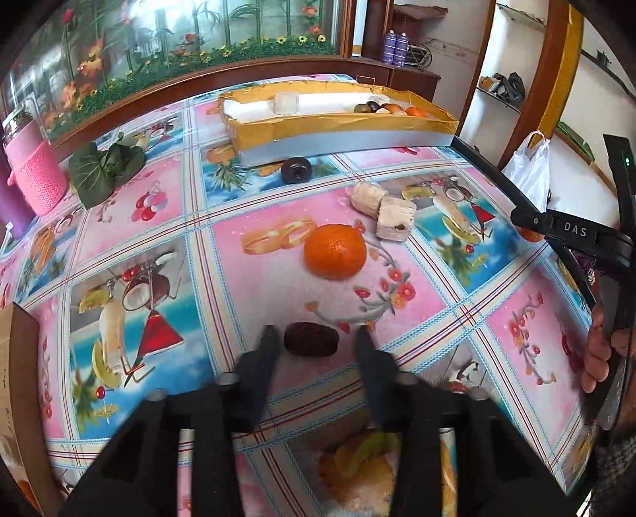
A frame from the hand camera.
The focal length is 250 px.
Say the depth of the gold-rimmed box at <346, 127>.
(1) 29.2 cm
(2) 14.5 cm
(3) 10.3 cm
(4) 20.6 cm

(4) 20.6 cm

Is the camera closer to the dark round fruit at <296, 170> than to the dark brown date-like fruit at <312, 338>?
(1) Yes
(2) No

(2) No

What's the z-distance of the point at <331, 157> from the camera?
(1) 23.3 cm
(2) 75.9 cm
(3) 42.1 cm

(1) 23.3 cm

how far between the dark round fruit at <296, 170> and the dark brown date-like fruit at <312, 338>
(1) 14.0 cm
(2) 22.4 cm

(1) 14.0 cm

